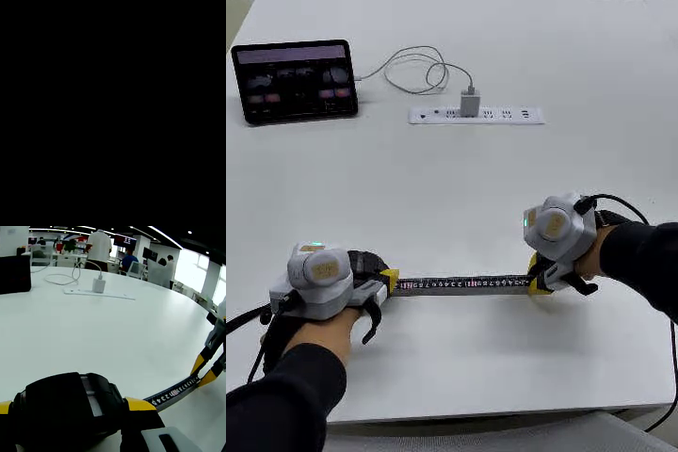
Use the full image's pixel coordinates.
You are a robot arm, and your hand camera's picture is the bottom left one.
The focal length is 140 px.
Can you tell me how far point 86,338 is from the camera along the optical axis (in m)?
0.253

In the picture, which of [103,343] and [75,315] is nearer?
[103,343]

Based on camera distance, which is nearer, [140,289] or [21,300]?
[21,300]

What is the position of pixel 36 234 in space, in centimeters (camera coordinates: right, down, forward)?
(-301.7, -480.2, 412.4)

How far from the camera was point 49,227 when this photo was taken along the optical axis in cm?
419.7

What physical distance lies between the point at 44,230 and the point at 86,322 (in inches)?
270.51

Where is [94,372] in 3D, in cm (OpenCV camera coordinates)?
(-2.5, 4.9, 19.6)

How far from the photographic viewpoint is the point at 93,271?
932 millimetres

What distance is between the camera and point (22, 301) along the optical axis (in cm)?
29.9

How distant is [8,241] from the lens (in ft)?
9.604

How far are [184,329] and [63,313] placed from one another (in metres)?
0.426

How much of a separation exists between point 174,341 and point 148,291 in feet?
1.852

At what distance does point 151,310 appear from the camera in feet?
1.671

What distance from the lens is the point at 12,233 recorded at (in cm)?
287.0

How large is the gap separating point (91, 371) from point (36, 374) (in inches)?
3.07

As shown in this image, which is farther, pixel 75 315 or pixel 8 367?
pixel 75 315

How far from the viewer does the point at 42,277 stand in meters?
0.522

